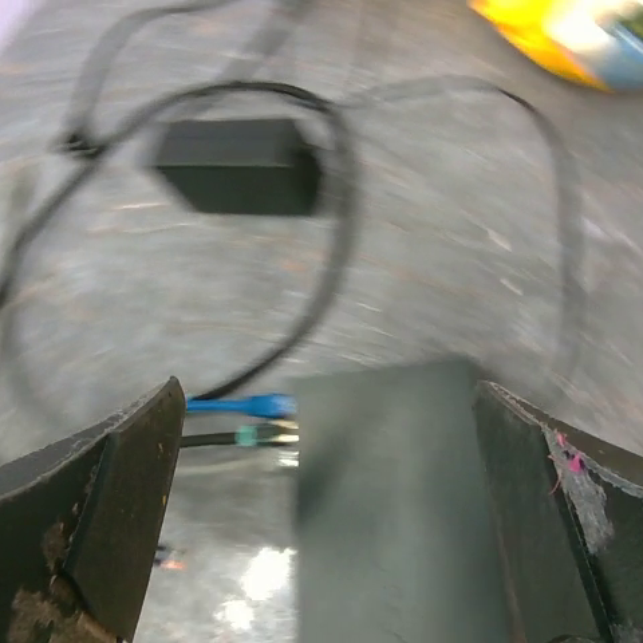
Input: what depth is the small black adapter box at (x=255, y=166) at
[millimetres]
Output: ~304 mm
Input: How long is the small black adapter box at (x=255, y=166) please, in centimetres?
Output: ~10.7 cm
